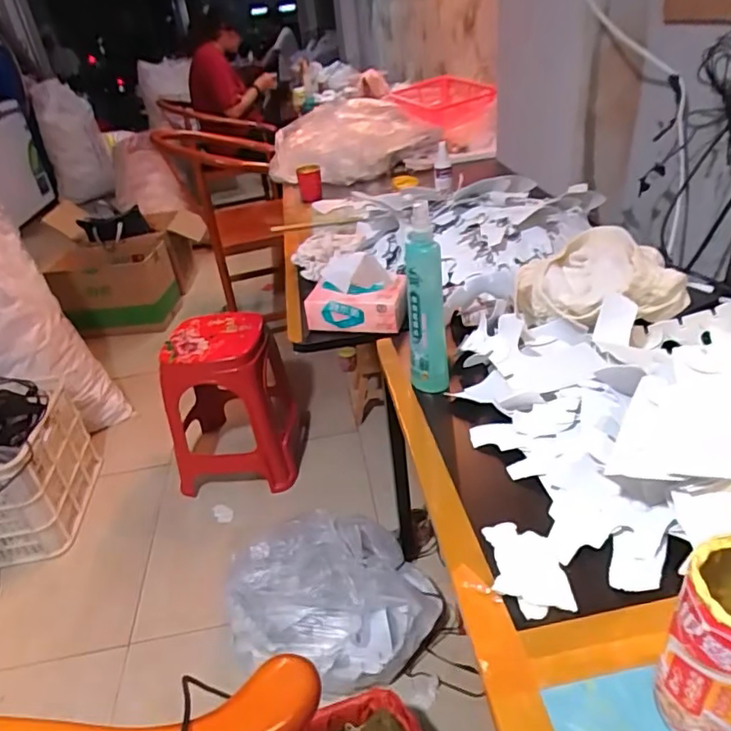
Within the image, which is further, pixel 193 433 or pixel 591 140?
pixel 193 433

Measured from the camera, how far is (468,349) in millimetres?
647

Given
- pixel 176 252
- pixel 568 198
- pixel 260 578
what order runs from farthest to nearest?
pixel 176 252 > pixel 260 578 > pixel 568 198

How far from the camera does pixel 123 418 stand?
5.974 ft

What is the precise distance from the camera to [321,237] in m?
0.968

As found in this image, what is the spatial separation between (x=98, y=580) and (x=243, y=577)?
476 mm

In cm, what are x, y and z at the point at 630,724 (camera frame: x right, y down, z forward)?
(16.4, 22.2, 34.4)

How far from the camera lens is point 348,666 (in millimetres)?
1087

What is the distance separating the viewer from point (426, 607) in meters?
1.177

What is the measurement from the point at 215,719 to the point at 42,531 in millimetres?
1131

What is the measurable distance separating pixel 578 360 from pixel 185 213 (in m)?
2.207

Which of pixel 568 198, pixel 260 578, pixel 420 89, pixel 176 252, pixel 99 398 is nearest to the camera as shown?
pixel 568 198

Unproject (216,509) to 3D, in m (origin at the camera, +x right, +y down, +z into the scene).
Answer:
(-0.408, 0.394, 1.526)

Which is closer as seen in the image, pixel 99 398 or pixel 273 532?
pixel 273 532

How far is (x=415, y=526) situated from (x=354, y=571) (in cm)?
27.9

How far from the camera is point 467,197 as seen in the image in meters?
0.825

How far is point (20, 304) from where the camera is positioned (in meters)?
1.479

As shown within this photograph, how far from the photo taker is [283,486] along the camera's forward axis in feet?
5.264

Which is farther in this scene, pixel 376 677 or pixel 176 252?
pixel 176 252

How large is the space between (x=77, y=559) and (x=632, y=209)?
5.028ft

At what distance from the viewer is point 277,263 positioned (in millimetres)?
2359

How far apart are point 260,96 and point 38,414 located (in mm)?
1567

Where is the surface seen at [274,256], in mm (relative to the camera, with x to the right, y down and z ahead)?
(-382, -454, 2327)
